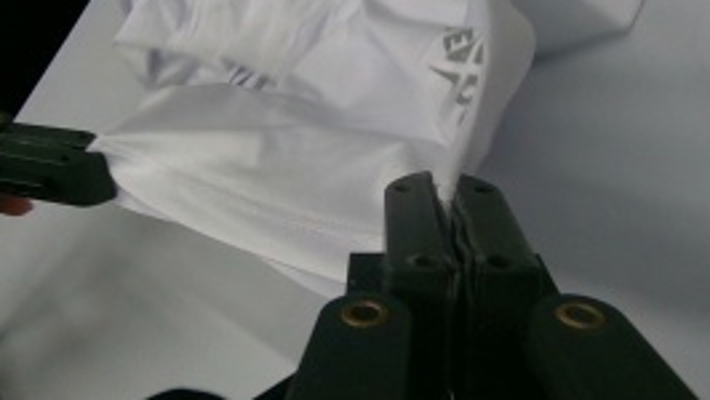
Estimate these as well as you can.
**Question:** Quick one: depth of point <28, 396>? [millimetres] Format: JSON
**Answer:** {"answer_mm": 339}

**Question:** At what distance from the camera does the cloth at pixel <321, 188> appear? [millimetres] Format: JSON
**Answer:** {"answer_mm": 166}

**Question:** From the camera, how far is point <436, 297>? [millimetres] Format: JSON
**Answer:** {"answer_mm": 75}

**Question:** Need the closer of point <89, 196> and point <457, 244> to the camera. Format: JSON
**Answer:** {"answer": "point <457, 244>"}

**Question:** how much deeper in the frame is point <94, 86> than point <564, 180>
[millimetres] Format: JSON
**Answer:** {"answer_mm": 306}

